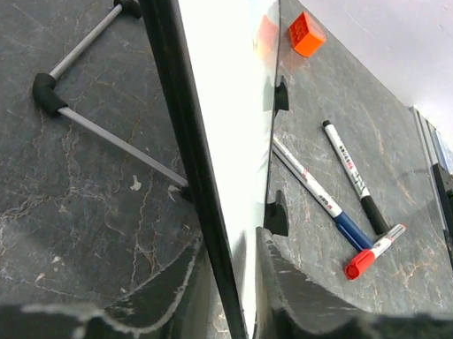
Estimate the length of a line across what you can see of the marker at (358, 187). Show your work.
Actual size ≈ 13.6 cm
Opposite edges: (323, 122), (383, 232)
Apparent size = √((383 - 323)² + (232 - 122)²) = 125 px
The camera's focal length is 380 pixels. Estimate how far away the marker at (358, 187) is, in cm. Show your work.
Depth = focal length × actual size / apparent size = 380 × 13.6 / 125 = 41.3 cm
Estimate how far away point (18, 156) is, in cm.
18.3
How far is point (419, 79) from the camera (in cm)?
75.9
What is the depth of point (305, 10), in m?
0.68
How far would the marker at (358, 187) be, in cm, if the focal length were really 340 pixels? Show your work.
Depth = focal length × actual size / apparent size = 340 × 13.6 / 125 = 37.0 cm
